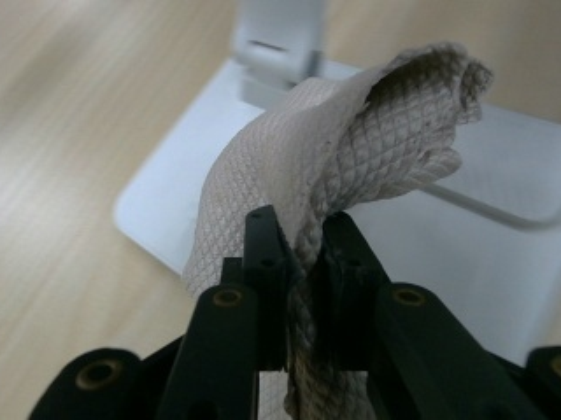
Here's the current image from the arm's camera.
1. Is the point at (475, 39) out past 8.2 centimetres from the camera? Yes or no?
yes
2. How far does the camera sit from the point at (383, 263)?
13.7 centimetres
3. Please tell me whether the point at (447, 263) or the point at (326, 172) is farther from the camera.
the point at (447, 263)
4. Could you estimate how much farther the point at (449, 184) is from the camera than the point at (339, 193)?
4.8 centimetres
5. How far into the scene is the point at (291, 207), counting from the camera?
8.6 centimetres
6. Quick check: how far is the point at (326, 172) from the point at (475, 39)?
15.6 centimetres
